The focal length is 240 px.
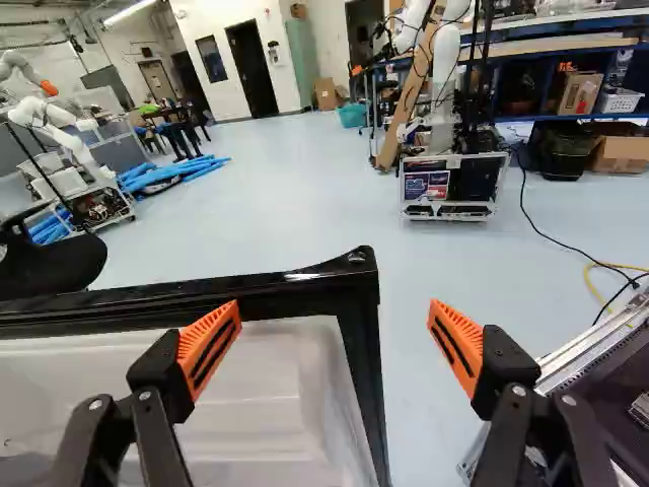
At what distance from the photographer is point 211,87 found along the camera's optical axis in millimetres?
6724

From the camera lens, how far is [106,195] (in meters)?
2.346

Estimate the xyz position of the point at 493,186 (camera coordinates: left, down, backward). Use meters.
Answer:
(-0.891, -0.378, -1.351)

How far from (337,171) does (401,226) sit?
1.327 metres

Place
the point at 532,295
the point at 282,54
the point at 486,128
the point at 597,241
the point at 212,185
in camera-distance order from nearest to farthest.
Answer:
the point at 532,295 < the point at 597,241 < the point at 486,128 < the point at 212,185 < the point at 282,54

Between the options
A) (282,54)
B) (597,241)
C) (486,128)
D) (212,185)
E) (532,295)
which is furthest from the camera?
(282,54)

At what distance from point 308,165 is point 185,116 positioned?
392.3 centimetres

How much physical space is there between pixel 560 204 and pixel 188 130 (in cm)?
469.5

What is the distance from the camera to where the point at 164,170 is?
10.486 feet

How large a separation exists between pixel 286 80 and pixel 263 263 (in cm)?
646.5

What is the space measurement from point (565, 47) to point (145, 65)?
8898 mm

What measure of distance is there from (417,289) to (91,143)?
389.2 cm

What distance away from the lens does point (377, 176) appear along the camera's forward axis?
2.390 meters

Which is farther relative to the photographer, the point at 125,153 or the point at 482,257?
the point at 125,153

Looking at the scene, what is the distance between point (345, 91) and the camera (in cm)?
617.5

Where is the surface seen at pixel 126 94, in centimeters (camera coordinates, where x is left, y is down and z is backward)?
(524.3, -399.9, -593.3)

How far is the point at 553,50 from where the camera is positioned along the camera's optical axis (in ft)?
5.019

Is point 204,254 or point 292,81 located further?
point 292,81

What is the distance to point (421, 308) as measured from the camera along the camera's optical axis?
3.607 feet

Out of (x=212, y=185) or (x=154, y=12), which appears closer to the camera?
(x=212, y=185)

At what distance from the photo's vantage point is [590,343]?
0.336 meters

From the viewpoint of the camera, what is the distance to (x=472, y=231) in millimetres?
1476

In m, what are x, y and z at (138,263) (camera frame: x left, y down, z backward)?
(1.465, 0.073, -1.794)
